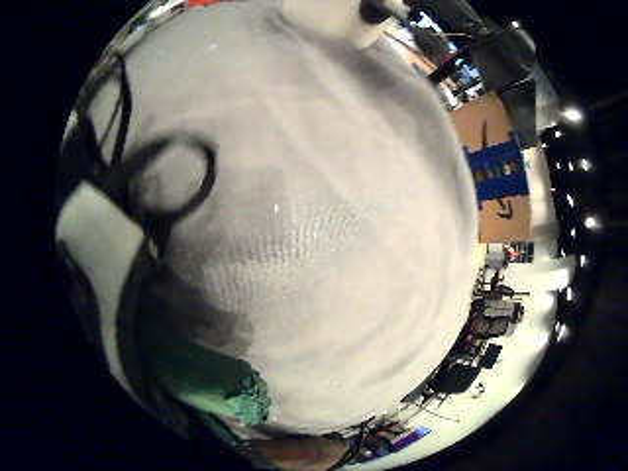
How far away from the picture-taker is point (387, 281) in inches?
5.99

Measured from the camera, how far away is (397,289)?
157mm

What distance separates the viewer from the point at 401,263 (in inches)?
6.60
